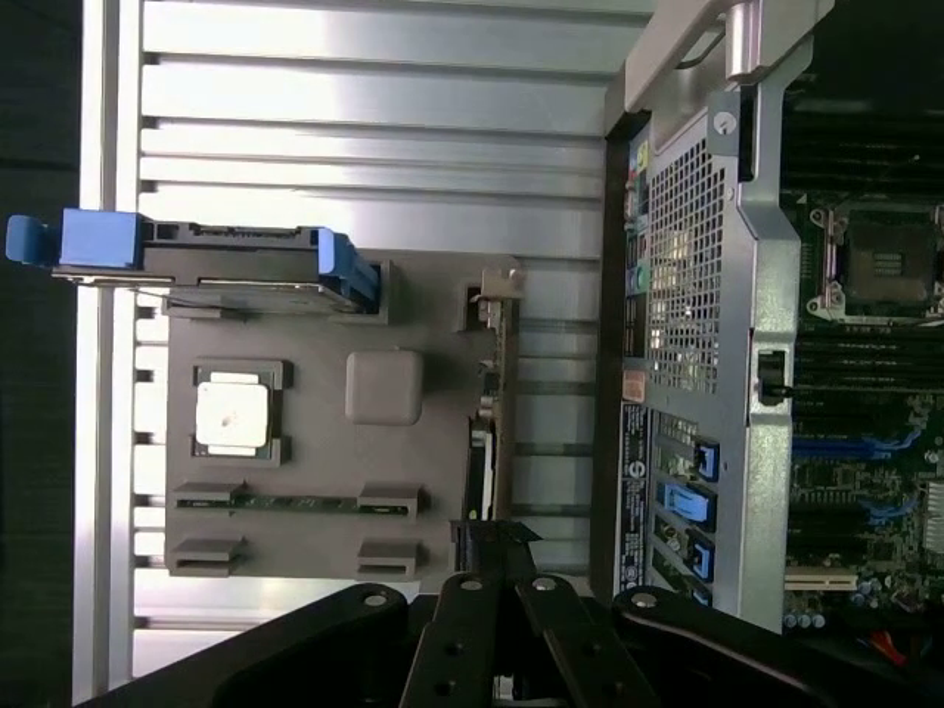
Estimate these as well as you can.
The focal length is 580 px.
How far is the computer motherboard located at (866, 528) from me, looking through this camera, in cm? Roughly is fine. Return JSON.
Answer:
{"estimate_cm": 36}
